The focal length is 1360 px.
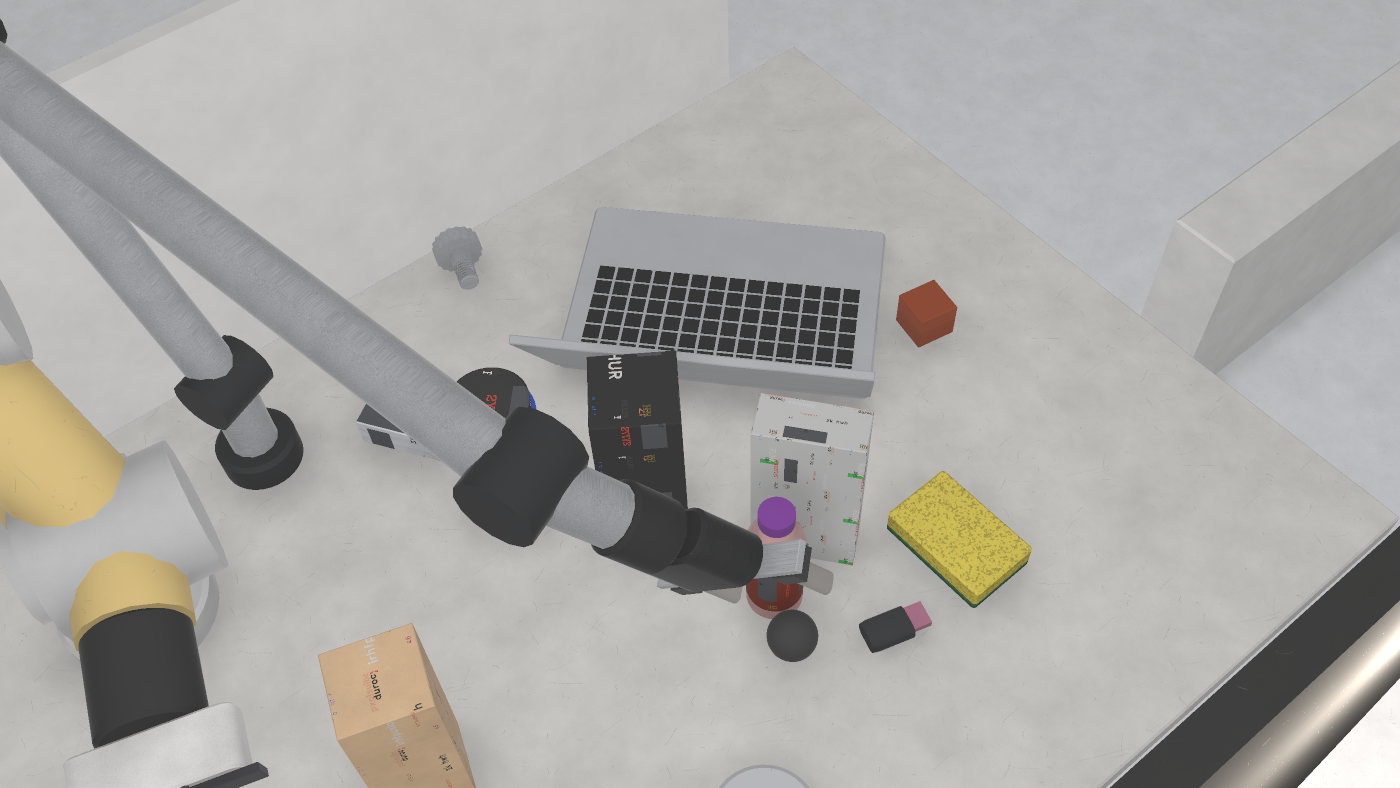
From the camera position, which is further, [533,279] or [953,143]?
[953,143]

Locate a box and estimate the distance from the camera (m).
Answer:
[813, 468], 1.073 m

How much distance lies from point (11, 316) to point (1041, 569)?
822mm

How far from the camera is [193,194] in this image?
2.830ft

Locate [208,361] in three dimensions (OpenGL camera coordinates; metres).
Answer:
(-0.409, 0.027, -1.133)

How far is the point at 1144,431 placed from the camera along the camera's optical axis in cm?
125.7

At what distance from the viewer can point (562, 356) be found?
1202mm

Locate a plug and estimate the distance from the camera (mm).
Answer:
(894, 626), 1133 mm

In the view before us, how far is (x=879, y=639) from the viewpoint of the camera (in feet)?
3.697

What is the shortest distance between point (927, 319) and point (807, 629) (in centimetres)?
34.4

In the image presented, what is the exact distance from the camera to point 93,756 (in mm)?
830

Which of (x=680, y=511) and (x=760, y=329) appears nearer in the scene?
(x=680, y=511)

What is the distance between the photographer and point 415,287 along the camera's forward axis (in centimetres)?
138.7

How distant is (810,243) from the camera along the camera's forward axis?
1389mm

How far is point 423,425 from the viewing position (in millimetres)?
794

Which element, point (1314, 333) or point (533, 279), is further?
point (1314, 333)

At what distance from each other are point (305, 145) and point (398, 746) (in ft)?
2.289

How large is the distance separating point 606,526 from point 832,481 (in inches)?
12.38

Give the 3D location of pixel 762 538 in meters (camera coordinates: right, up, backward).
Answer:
(0.049, -0.114, -1.073)
